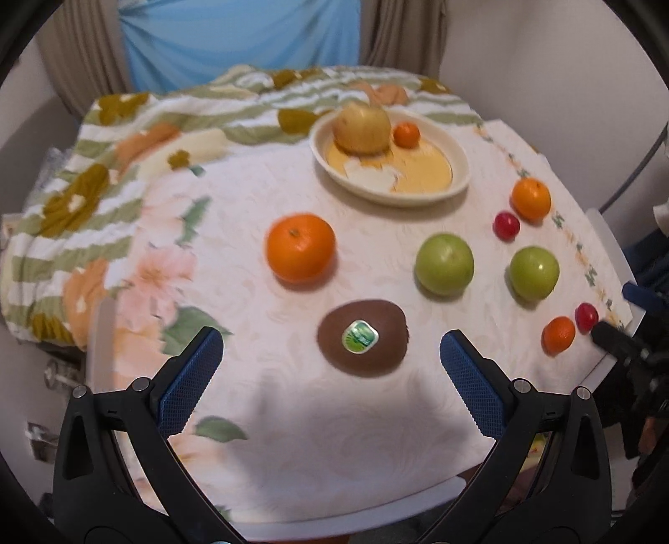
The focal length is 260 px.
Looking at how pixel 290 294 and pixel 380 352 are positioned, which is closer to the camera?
pixel 380 352

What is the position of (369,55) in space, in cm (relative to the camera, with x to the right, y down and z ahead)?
(20.6, -113.0, 112.6)

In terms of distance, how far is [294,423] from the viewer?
15.7 cm

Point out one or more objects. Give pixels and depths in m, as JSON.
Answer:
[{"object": "small red fruit", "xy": [506, 227], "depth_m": 0.238}, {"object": "yellowish round fruit", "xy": [363, 128], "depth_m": 0.272}, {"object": "tablecloth", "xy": [259, 418], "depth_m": 0.157}, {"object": "big orange", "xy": [300, 246], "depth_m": 0.191}]

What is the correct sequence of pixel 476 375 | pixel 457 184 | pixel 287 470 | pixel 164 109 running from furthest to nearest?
pixel 164 109, pixel 457 184, pixel 287 470, pixel 476 375

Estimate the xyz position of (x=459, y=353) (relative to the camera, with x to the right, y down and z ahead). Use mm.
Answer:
(51, 40, 90)

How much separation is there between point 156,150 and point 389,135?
0.685 metres

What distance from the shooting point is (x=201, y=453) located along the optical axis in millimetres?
135

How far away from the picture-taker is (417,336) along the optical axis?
7.65 inches

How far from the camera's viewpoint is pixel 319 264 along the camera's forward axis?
0.643ft

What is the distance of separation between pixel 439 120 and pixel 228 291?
863 millimetres

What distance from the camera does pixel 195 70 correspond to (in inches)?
39.64

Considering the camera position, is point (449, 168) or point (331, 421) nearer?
point (331, 421)

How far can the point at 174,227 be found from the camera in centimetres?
25.3

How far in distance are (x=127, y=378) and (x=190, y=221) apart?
7.14 inches

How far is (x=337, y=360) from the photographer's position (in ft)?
0.531

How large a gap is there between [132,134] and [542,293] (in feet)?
3.459

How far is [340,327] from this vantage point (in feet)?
0.534
